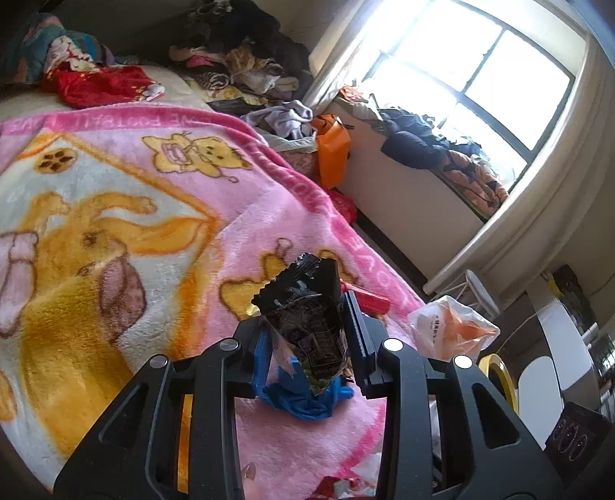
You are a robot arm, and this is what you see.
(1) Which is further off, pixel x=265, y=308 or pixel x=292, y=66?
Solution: pixel x=292, y=66
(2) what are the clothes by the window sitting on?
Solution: the window ledge
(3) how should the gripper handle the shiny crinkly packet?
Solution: squeeze it lightly near an edge so it doesn't get crushed or burst.
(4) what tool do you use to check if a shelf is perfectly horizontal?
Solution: a spirit level
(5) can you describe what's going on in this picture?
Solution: a black gripper is reaching over a bed covered with a pink blanket that has yellow cartoon animals on it, with a dark crinkly packet between its jaws. there are piles of clothes at the back and on the ledge by a big bright window. a few wrappers and bags are lying around too.
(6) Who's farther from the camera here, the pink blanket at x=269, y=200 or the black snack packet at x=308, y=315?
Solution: pink blanket
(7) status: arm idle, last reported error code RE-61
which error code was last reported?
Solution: RE-61
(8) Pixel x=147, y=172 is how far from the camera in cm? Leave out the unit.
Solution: 28.5
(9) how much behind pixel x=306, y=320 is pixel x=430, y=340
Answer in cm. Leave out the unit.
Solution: 6.8
